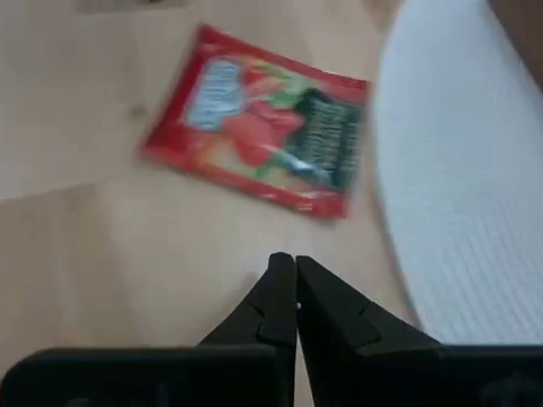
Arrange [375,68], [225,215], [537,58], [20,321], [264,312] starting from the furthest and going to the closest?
[537,58]
[375,68]
[225,215]
[20,321]
[264,312]

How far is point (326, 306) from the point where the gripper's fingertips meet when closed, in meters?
0.037

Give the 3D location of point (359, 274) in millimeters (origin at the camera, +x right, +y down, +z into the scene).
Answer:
(28, 23, 120)

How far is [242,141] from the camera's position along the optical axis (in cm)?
13.0

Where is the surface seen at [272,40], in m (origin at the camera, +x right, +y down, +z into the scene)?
(0.000, -0.070, 0.157)

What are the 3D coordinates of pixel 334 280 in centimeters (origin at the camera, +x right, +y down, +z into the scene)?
(1.5, 1.8, 8.6)

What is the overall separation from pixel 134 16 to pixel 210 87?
46 millimetres

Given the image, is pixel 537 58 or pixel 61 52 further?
pixel 537 58

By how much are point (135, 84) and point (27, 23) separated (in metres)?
0.047

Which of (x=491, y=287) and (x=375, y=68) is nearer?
(x=491, y=287)

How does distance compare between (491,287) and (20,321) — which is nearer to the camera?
(20,321)

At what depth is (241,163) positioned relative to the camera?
126 millimetres

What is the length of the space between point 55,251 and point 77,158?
1.20 inches

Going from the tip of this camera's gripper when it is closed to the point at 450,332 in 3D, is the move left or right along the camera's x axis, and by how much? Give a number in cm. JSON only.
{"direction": "right", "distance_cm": 5.1}

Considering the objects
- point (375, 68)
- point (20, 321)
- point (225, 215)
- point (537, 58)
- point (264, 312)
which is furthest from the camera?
point (537, 58)

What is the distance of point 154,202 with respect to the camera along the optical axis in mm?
113

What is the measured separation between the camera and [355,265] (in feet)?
0.396

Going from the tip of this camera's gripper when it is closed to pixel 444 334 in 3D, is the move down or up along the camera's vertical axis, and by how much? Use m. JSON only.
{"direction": "down", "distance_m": 0.023}

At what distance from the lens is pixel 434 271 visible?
0.417 feet

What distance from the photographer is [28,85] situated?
0.122m

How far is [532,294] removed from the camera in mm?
133

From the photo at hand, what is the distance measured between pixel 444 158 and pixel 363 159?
3.5cm

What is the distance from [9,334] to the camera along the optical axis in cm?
9.0

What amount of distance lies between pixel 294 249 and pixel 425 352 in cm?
8.0

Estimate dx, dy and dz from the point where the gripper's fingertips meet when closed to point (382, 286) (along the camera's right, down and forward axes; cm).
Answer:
(2.9, 0.8, 1.1)

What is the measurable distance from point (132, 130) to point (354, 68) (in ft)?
0.322

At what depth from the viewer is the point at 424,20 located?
0.186 meters
